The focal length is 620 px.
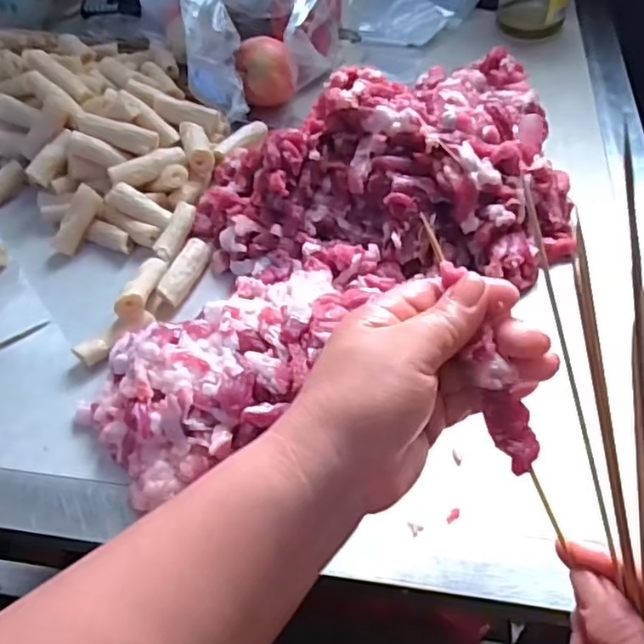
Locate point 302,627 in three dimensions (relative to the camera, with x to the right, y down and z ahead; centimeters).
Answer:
(-2.4, 38.0, 76.9)

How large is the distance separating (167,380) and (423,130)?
0.859 feet

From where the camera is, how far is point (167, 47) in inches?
26.85

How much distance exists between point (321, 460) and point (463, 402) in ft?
0.315

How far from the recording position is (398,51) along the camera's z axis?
27.51 inches

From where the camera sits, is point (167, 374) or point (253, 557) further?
point (167, 374)

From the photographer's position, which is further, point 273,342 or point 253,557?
point 273,342

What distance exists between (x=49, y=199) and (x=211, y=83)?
0.612ft

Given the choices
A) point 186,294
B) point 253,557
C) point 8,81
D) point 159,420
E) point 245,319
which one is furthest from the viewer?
point 8,81

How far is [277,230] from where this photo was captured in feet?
1.565

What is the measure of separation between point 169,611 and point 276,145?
351mm

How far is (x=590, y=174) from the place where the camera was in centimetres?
55.0

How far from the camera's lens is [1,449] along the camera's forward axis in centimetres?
41.7

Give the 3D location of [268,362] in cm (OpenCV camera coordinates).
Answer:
(-3.3, 2.5, 38.8)

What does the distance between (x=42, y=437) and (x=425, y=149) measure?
34.2cm

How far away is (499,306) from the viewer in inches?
11.40

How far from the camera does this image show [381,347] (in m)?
0.262

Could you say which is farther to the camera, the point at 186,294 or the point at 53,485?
the point at 186,294

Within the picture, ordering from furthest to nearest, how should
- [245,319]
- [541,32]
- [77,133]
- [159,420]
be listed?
[541,32]
[77,133]
[245,319]
[159,420]

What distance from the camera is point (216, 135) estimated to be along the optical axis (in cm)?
59.9

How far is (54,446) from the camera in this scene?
41.8cm

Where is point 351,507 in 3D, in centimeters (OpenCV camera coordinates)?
(1.2, 7.8, 25.9)

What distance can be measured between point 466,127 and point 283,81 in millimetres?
226
